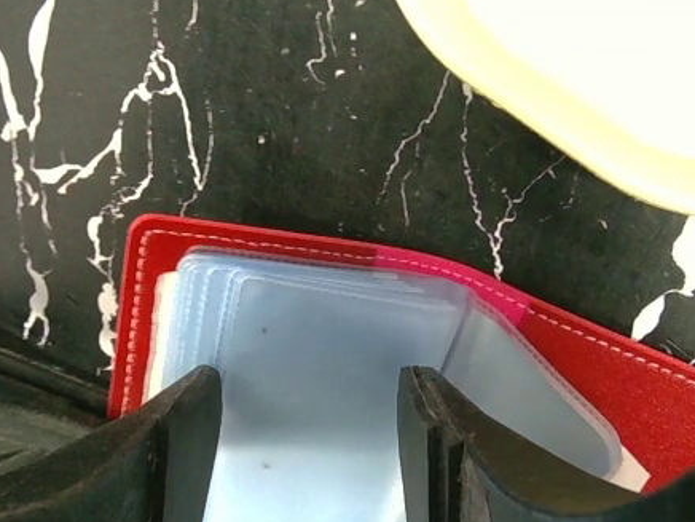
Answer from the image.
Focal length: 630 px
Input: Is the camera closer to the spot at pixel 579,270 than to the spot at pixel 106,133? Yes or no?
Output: yes
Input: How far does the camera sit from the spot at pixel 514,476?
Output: 3.1 in
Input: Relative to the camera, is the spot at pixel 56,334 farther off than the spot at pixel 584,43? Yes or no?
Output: yes
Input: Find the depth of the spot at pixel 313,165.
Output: 6.8 in
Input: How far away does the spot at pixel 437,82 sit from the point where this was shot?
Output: 6.0 in
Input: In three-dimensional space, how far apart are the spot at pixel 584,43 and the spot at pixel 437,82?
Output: 1.3 in
